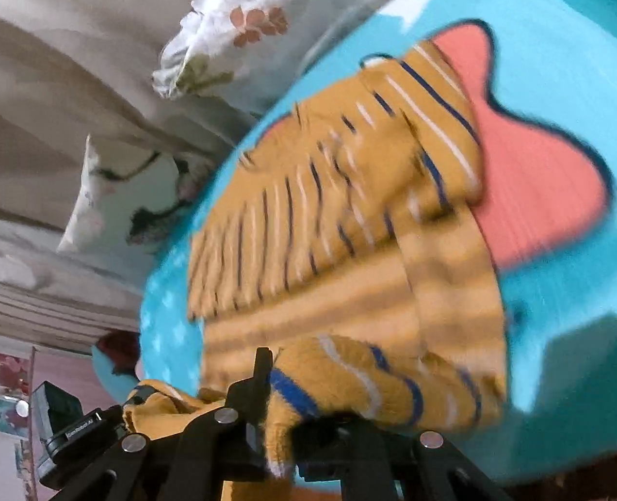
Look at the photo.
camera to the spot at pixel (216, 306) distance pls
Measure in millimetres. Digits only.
370
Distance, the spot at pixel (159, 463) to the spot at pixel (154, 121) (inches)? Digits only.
22.5
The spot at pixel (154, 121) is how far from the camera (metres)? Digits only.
0.473
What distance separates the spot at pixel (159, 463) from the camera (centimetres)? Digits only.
5.5
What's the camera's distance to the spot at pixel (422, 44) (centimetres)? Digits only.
20.7
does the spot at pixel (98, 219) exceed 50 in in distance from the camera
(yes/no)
no
